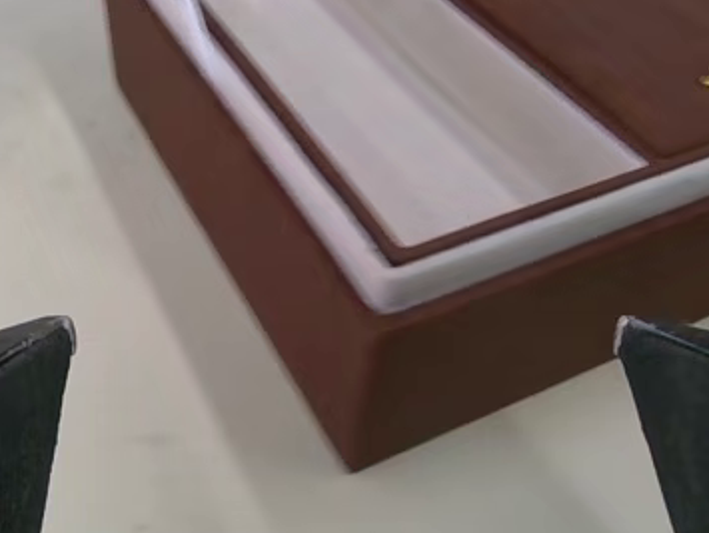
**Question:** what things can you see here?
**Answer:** a brown and white box, a pale surface, two dark gripper fingers

**Question:** what depth is the cream-compartmented tray near (408, 88) at
In m, please. Round it.
**Answer:** 0.22 meters.

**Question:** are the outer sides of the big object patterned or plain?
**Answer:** plain, no pattern

**Question:** Does pixel (138, 450) sit beyond the 0.1 meters mark from the camera?
**Answer:** Yes.

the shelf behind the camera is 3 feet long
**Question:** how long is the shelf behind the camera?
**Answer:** 3 feet

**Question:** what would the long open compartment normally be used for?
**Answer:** holding small items

**Question:** Distance of pixel (672, 342) from the lens? In m, please. Round it.
**Answer:** 0.09 meters.

**Question:** Give me the range from the camera to pixel (396, 314). In m, please. Round it.
**Answer:** 0.14 meters.

